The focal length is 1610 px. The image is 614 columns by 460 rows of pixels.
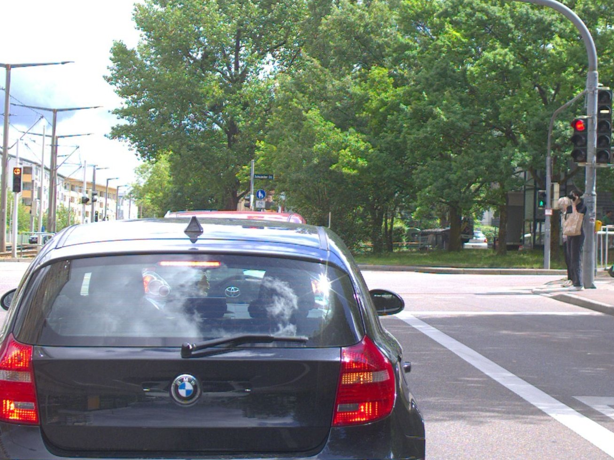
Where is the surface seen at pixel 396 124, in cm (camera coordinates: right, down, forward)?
(368, -431, 6626)

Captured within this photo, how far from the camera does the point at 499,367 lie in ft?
50.6

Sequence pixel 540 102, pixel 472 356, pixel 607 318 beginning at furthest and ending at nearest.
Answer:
1. pixel 540 102
2. pixel 607 318
3. pixel 472 356

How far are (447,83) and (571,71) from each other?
4.49m

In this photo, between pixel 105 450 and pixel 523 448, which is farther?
pixel 523 448

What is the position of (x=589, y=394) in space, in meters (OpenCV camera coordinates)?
(2.33, 1.35, 13.35)

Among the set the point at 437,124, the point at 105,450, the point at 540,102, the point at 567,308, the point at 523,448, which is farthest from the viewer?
the point at 437,124

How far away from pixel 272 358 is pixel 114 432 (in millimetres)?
583

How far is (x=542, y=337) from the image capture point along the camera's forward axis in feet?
62.7

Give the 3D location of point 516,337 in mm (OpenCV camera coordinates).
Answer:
(2481, 1264, 19116)

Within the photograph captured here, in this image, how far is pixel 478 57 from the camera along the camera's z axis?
59817mm

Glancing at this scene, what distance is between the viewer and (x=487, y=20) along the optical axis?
57132 mm

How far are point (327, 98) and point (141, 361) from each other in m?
67.8

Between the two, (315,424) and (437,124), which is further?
(437,124)

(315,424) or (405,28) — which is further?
(405,28)

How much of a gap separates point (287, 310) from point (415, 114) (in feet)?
190

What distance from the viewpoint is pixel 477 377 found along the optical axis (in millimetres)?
14570

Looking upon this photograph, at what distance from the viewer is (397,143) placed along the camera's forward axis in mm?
64446

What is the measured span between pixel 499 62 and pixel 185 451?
51707 millimetres

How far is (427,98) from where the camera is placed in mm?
64637

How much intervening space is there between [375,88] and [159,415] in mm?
62183

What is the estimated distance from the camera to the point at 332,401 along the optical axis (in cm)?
549

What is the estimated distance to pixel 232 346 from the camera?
5.33 meters
